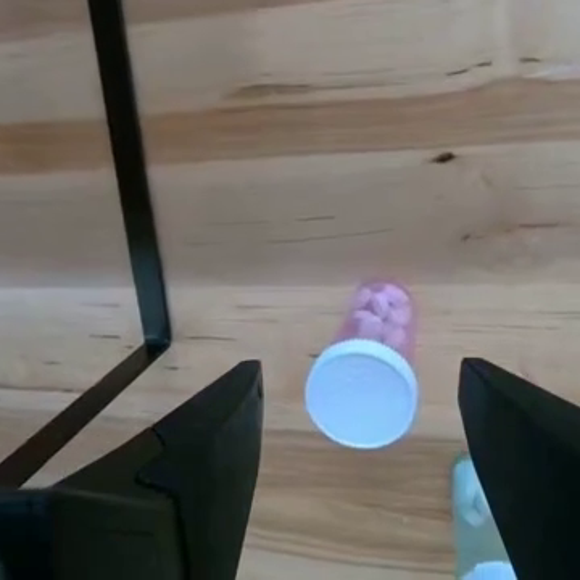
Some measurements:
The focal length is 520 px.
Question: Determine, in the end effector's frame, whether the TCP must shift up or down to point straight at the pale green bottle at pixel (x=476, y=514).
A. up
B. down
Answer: B.

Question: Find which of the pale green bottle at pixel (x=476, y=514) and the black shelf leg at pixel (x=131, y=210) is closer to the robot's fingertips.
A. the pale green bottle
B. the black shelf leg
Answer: A.

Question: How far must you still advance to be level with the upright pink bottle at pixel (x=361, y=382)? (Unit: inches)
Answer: 0.5 in.

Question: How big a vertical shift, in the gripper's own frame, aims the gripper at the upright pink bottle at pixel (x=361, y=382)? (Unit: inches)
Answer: 0.3 in down.

